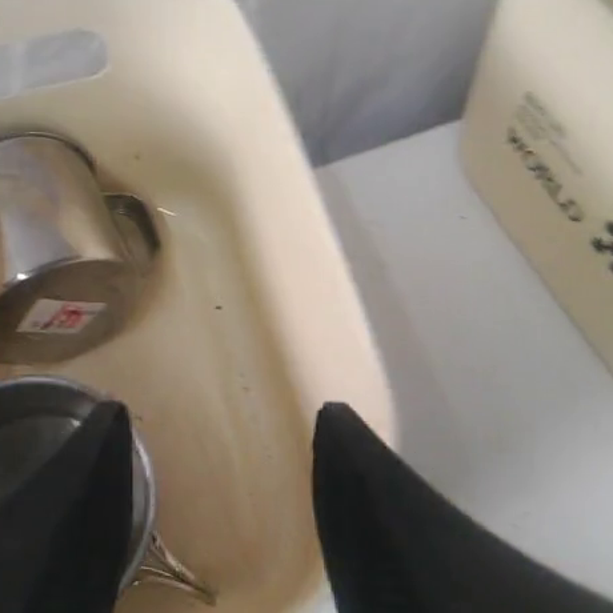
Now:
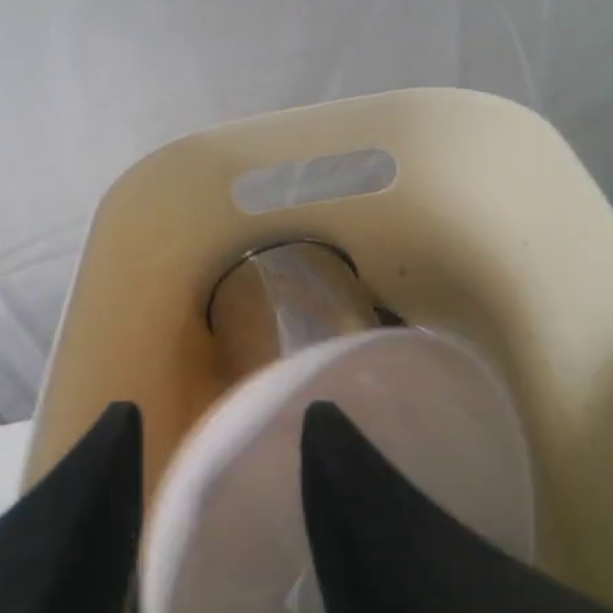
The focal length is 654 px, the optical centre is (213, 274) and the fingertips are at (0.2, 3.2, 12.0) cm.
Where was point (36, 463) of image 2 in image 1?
out of view
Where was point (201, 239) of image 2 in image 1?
out of view
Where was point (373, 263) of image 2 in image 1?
[108, 149]
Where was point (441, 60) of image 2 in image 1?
out of view
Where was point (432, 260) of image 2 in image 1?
[161, 144]
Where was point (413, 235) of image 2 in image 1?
[139, 119]
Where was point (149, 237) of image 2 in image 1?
out of view
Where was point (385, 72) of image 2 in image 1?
out of view
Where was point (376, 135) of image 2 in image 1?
[80, 16]
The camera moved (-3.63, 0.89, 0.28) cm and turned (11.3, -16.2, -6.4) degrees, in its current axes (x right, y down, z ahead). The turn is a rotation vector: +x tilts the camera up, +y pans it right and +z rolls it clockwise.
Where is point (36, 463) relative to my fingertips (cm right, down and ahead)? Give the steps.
Same point in image 1: out of view, so can't triangulate
Estimated depth ≈ 18.7 cm
Right of the camera = (x - centre x) * depth / focal length = (36 - 213) * 18.7 / 654 = -5.1 cm
Down from the camera = (y - centre y) * depth / focal length = (463 - 274) * 18.7 / 654 = 5.4 cm
From the fingertips = (right, down, depth) - fingertips = (-5.1, 5.4, 18.7) - (0.2, 3.2, 12.0) = (-5.3, 2.2, 6.7) cm
Would closing now pinch that exact spot? no
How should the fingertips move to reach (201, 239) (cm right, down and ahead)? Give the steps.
Same point in image 1: out of view, so can't triangulate
Estimated depth ≈ 31.5 cm
Right of the camera = (x - centre x) * depth / focal length = (201 - 213) * 31.5 / 654 = -0.6 cm
Down from the camera = (y - centre y) * depth / focal length = (239 - 274) * 31.5 / 654 = -1.7 cm
From the fingertips = (right, down, depth) - fingertips = (-0.6, -1.7, 31.5) - (0.2, 3.2, 12.0) = (-0.8, -4.9, 19.5) cm
Would closing now pinch that exact spot? no
